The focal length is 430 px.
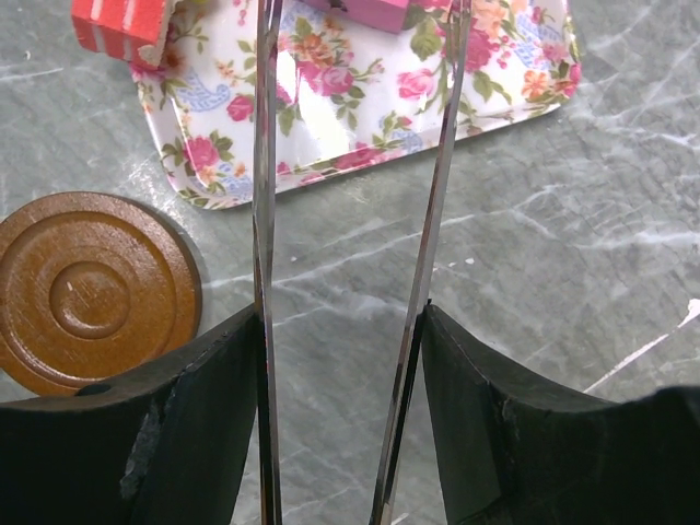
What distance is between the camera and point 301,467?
0.238 meters

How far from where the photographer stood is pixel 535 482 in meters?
0.057

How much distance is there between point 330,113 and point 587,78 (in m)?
0.141

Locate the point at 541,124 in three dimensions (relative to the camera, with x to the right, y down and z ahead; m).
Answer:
(0.099, -0.073, 0.231)

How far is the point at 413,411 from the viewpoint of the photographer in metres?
0.239

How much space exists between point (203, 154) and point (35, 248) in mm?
96

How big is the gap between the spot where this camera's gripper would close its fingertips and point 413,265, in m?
0.092

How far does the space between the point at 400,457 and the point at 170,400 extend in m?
0.194

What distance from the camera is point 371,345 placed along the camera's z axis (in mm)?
235

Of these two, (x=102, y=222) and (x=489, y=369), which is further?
(x=102, y=222)

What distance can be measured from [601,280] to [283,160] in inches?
7.32

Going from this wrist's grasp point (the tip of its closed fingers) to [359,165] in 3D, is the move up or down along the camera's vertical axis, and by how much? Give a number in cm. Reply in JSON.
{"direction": "up", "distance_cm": 6.5}

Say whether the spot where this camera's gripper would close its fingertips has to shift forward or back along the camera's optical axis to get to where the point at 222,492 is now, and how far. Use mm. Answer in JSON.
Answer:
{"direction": "back", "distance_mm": 47}

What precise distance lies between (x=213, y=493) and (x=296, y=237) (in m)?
0.148

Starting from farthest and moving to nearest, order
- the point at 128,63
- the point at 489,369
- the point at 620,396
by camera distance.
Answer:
the point at 620,396
the point at 128,63
the point at 489,369

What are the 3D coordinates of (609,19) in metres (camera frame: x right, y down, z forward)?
(0.135, -0.129, 0.229)

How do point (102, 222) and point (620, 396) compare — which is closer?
point (102, 222)

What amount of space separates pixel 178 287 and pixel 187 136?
7.7 centimetres

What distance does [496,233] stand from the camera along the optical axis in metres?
0.234

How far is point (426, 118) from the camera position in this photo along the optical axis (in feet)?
0.736

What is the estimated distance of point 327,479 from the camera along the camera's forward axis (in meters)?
0.239

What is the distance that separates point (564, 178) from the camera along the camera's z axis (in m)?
0.234

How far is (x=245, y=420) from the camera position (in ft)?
0.396

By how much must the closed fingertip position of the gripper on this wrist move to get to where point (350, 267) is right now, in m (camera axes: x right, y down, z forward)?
(0.001, -0.014, 0.082)

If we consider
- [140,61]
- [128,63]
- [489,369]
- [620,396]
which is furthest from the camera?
[620,396]

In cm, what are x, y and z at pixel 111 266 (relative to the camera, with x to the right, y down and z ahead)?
(-12.5, 0.3, 21.6)
